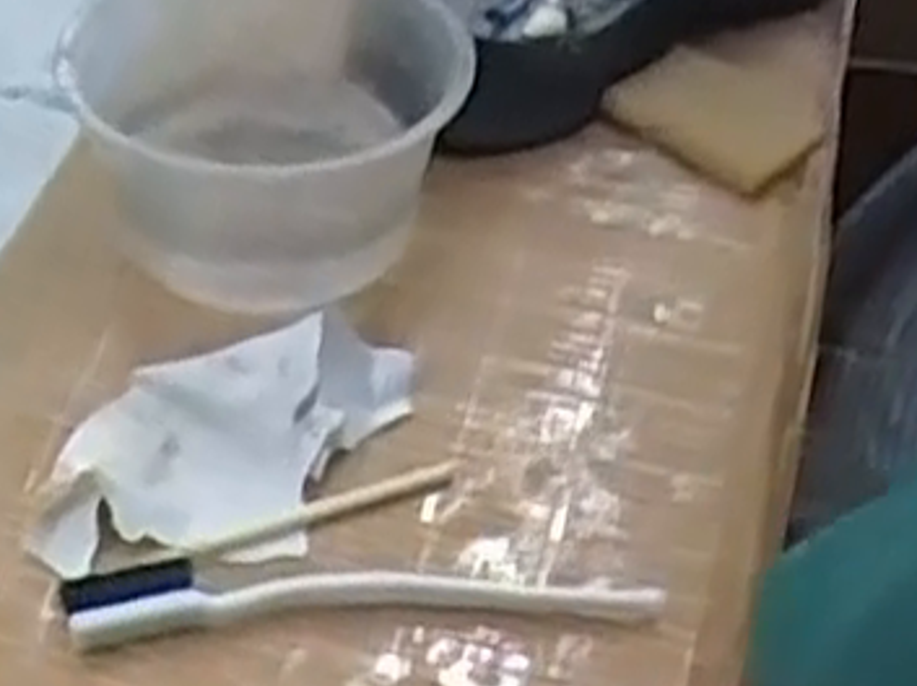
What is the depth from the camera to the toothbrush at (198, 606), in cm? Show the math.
Edge pixels: (62, 617), (662, 590)
Physical span across the view ≈ 17.5 cm
Apparent span = sqrt((662 - 62)^2 + (617 - 590)^2) = 601 px
Focal length ≈ 1850 px
Distance = focal length * physical span / apparent span = 1850 * 17.5 / 601 = 53.9 cm
